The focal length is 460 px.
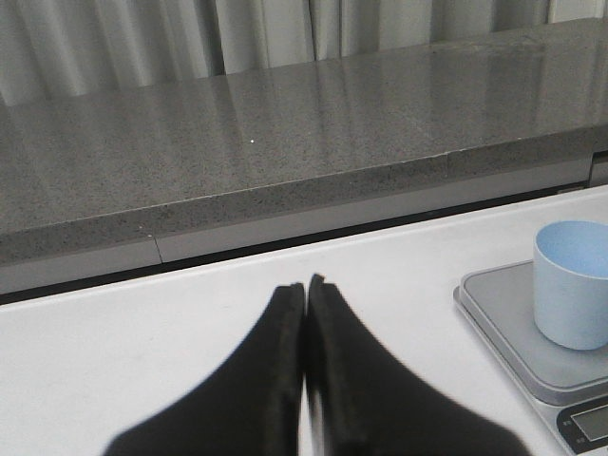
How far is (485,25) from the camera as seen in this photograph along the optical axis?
116.5 cm

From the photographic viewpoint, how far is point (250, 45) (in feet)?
3.563

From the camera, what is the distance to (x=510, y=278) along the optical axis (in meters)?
0.448

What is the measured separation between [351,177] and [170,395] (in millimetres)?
307

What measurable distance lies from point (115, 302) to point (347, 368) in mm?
522

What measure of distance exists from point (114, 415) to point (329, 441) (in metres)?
0.404

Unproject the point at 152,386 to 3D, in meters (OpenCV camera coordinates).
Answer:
(-0.140, 0.165, 0.431)

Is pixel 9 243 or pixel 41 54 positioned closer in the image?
pixel 9 243

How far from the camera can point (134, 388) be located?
17.00 inches

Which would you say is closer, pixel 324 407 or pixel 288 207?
pixel 324 407

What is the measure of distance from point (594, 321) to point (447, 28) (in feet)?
3.299

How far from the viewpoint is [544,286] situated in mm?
360

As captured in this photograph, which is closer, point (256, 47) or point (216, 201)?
point (216, 201)

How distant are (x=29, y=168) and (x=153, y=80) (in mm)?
451

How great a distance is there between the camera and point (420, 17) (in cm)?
112.3

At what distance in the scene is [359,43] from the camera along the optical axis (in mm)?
1129

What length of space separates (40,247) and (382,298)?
389mm

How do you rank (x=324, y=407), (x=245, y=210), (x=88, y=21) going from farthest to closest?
1. (x=88, y=21)
2. (x=245, y=210)
3. (x=324, y=407)

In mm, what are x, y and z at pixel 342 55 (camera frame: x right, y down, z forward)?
(91, -365, 1126)

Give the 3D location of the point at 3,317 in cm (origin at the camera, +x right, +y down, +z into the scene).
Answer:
(-34.5, 12.7, 53.7)

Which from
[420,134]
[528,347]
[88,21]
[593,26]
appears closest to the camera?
[528,347]

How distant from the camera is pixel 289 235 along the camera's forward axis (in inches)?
23.47

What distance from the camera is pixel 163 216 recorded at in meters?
0.545
